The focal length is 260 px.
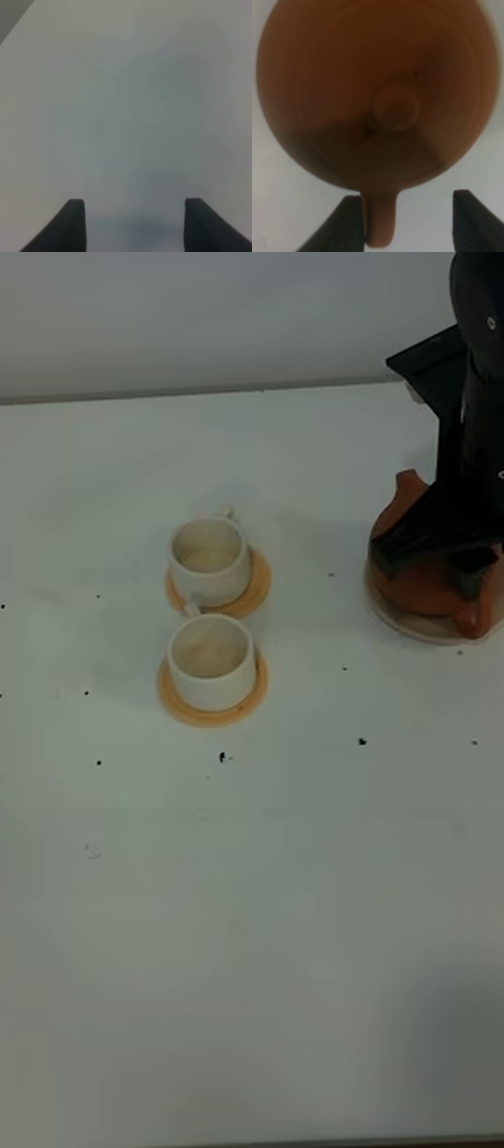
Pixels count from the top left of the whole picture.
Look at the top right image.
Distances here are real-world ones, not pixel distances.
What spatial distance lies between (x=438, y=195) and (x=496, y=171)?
1.34 inches

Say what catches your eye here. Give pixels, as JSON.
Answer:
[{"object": "handle", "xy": [381, 223]}]

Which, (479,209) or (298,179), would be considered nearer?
(479,209)

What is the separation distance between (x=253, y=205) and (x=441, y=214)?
10.1 centimetres

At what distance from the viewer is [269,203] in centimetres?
14.4

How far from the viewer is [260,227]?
14.9 cm

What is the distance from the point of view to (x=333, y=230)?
0.087 meters

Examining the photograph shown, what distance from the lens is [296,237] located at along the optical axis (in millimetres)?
152

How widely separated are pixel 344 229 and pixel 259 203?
7.7 cm

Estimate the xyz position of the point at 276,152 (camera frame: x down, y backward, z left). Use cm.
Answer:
(1.3, -13.8, 5.1)

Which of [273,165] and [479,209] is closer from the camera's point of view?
[479,209]

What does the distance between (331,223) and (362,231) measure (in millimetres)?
28

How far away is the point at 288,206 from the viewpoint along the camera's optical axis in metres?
0.145

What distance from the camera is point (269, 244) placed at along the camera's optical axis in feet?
0.500

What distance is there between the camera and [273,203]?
0.473ft

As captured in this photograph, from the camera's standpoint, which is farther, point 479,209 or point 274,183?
point 274,183

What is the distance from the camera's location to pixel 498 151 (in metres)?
0.137

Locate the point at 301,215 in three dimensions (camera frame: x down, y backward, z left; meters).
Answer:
(0.048, -0.147, 0.041)
